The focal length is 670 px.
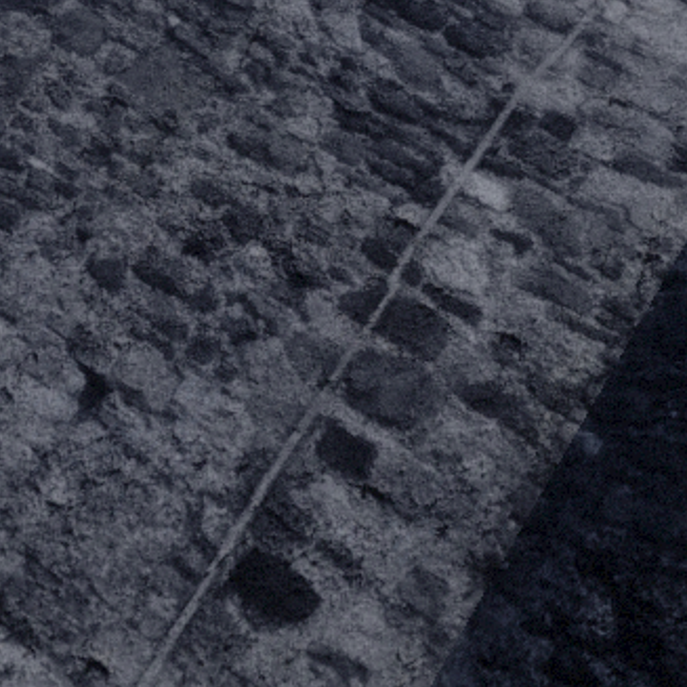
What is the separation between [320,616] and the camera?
2.16m

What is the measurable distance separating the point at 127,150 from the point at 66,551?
1.48 m

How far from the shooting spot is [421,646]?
213cm

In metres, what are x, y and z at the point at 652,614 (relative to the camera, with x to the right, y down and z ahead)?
(0.78, 0.68, 1.69)

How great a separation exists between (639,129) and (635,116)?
0.06m

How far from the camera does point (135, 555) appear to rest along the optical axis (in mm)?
2236

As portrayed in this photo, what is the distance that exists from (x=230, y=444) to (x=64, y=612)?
72 centimetres

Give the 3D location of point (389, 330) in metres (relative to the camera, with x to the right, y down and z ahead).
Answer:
(0.17, -0.05, 2.40)

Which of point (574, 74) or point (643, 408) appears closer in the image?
point (643, 408)

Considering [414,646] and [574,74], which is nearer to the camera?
[414,646]

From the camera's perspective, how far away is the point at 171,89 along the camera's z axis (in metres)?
2.69

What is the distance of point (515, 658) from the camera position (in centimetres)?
192

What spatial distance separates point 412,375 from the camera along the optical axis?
2351mm

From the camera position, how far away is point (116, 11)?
9.18 feet

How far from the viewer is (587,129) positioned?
257 centimetres

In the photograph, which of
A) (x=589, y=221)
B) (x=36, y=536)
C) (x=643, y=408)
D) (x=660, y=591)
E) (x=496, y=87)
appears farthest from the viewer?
(x=496, y=87)

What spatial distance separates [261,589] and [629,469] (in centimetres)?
120

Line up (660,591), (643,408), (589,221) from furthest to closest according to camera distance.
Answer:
(589,221), (643,408), (660,591)

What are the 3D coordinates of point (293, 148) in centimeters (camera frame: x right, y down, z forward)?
(-19, -77, 260)

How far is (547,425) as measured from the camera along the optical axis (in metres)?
2.29

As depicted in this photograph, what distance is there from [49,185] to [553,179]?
1.93 meters

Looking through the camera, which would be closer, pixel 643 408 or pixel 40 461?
pixel 643 408

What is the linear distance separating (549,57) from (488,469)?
1672 mm
